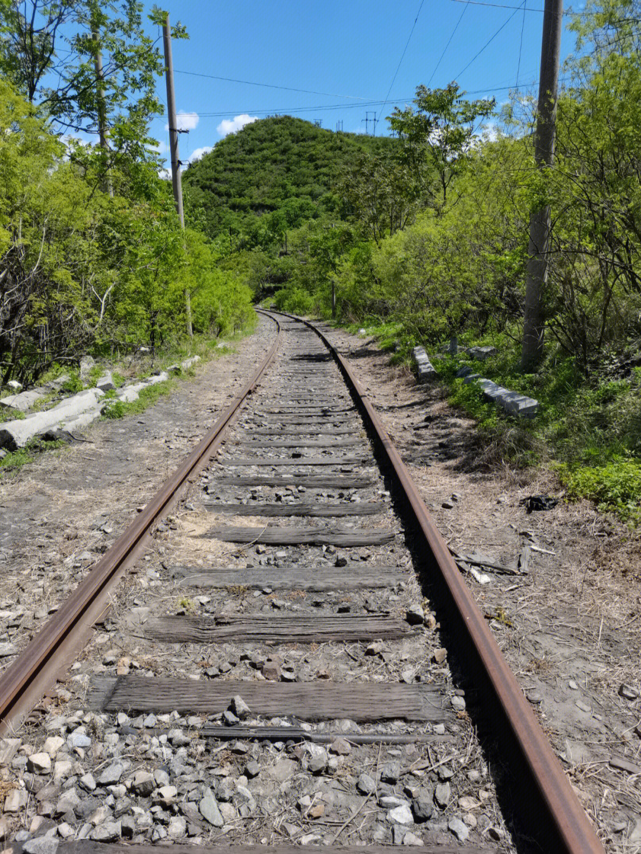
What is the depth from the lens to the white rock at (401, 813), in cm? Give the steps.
Edge pixels: (387, 815), (412, 815)
Real size across the view ~ 9.1 cm
Size in pixels = 412 - 387 = 25 px
Focal length ~ 560 px
Distance from the camera = focal length * real size / size in pixels = 560 * 9.1 / 25 = 203.8 cm
